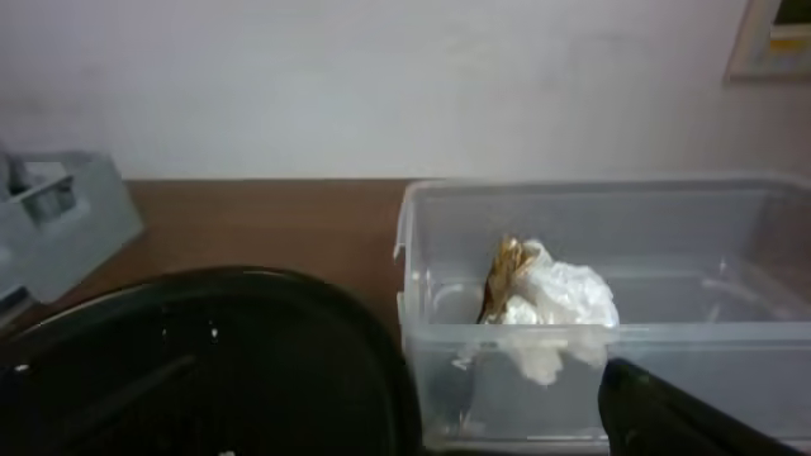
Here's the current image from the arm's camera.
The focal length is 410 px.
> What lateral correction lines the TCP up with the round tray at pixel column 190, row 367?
Left: 1.8 inches.
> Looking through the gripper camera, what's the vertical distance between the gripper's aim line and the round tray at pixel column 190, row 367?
Up: 0.3 inches.
